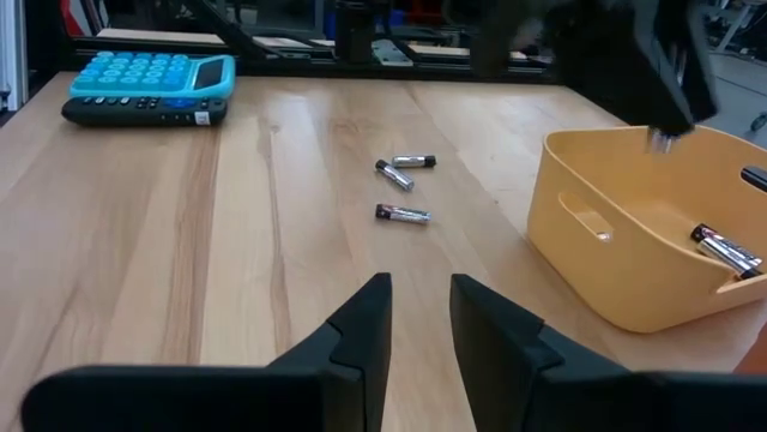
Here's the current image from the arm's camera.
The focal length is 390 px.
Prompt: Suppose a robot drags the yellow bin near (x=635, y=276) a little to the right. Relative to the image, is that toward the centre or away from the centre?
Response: Away from the centre.

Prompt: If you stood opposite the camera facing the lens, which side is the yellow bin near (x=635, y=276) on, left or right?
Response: Left.

